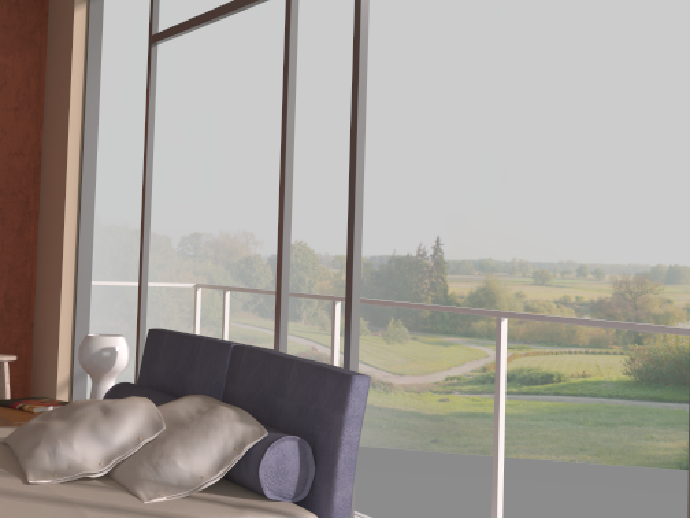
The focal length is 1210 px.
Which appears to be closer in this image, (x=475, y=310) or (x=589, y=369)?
(x=475, y=310)

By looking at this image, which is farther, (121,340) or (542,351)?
(542,351)

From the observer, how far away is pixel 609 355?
76.1ft

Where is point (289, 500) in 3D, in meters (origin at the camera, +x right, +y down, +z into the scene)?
(-0.16, 0.69, 3.54)

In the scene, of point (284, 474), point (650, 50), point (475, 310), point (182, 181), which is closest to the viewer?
point (284, 474)

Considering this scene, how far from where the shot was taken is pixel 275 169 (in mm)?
24300

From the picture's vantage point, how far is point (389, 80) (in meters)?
23.9

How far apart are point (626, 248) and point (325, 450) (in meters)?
20.3

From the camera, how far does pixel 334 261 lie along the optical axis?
79.0ft

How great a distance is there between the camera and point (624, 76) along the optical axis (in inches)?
912

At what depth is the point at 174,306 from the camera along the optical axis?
24.6 m

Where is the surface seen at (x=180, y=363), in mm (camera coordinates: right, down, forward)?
(-625, 396, 4597)

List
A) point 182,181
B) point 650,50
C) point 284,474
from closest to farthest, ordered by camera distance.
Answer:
point 284,474 < point 650,50 < point 182,181

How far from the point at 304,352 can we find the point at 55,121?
1702 centimetres

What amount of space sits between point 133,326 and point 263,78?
572 cm

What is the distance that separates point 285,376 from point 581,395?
20.1m

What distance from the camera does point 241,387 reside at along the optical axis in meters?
4.10

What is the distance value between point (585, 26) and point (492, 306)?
561cm

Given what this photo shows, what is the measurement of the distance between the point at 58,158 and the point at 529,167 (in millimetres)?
16994

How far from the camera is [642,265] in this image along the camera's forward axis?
2309 centimetres

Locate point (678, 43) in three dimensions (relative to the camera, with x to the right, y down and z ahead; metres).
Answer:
(6.21, -4.04, 22.99)

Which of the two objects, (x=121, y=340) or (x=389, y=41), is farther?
(x=389, y=41)

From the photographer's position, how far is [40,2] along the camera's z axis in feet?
25.0
